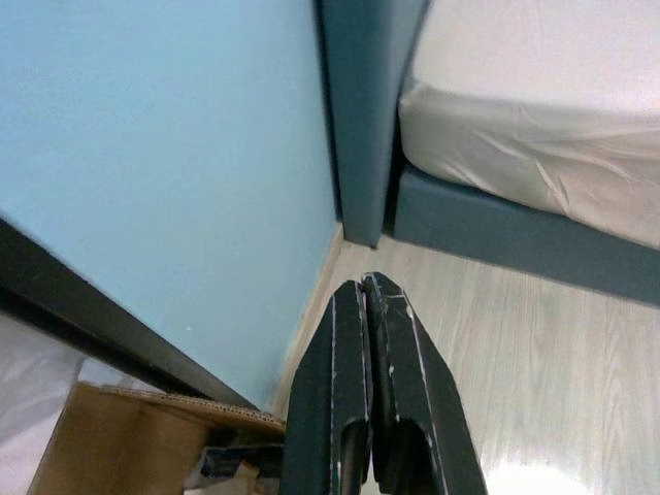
Query: Camera distance of the surface at <67, 237> (centimetres)? Leave out the unit.
Result: 25
Query: Is the surface at <169, 276> nearer to the camera than the surface at <537, 468>, or the other way round?
Result: surface at <169, 276>
Query: the depth at the surface at <461, 136> (centimetres)? Leave out the unit.
Result: 68
